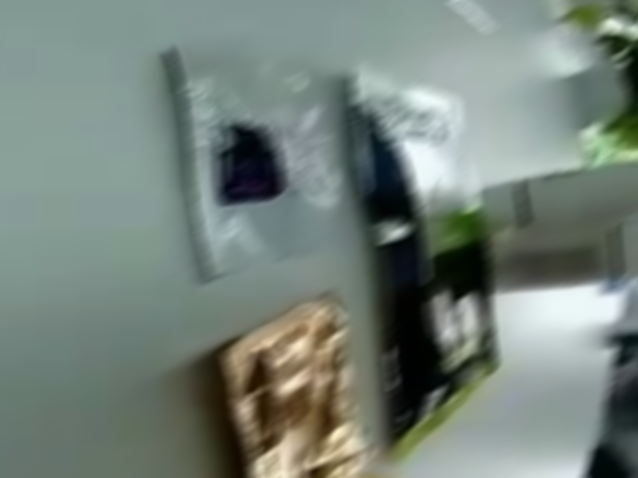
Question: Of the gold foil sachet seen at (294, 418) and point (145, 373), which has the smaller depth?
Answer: Point (145, 373)

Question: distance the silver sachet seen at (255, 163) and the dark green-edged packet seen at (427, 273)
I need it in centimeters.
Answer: 9.8cm

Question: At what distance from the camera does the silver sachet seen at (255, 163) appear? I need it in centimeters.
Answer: 14.0cm

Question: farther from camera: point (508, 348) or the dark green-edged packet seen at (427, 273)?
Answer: Point (508, 348)

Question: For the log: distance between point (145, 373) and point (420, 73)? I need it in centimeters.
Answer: 20.7cm

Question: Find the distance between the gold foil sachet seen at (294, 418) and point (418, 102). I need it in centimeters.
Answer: 16.1cm

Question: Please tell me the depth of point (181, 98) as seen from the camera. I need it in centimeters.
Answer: 12.2cm

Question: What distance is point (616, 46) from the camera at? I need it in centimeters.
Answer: 83.6cm

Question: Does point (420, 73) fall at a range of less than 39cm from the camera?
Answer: Yes

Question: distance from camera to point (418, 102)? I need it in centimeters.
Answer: 22.5cm

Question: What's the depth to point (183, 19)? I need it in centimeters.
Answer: 12.5cm

